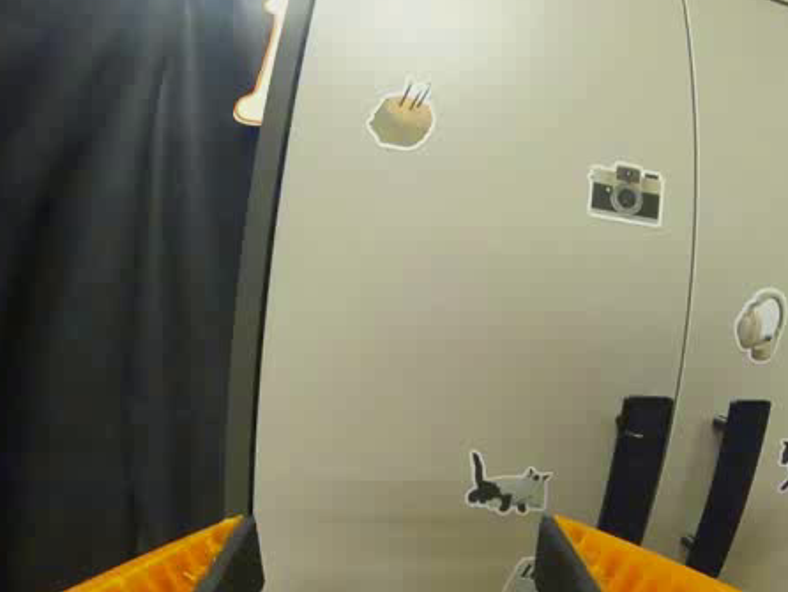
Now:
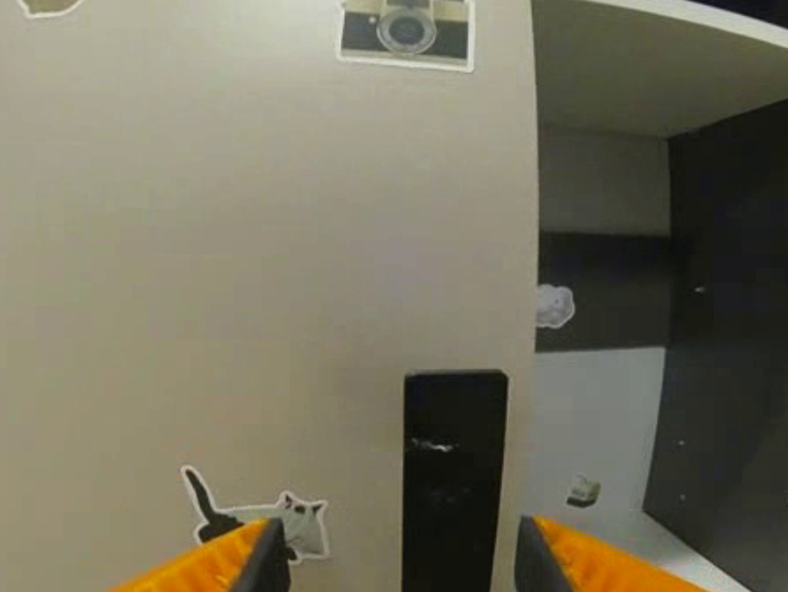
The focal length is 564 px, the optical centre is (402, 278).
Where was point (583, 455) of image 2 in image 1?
hidden
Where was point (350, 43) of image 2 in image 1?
[596, 204]
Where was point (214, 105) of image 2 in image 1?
[518, 233]
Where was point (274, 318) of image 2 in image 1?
[544, 364]
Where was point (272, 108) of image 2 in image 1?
[553, 239]
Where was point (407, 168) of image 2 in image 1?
[623, 281]
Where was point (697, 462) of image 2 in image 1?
hidden
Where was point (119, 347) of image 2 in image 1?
[445, 376]
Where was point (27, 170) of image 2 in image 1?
[386, 258]
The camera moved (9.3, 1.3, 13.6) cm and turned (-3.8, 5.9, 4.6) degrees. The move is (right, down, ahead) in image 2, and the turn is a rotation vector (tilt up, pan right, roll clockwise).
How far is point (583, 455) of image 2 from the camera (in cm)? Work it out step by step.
Same point in image 1: hidden, so can't triangulate
Depth ~ 52.1 cm
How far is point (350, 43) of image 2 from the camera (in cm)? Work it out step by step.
Same point in image 1: (596, 204)
Lens distortion: too large to triangulate
Depth ~ 17.9 cm
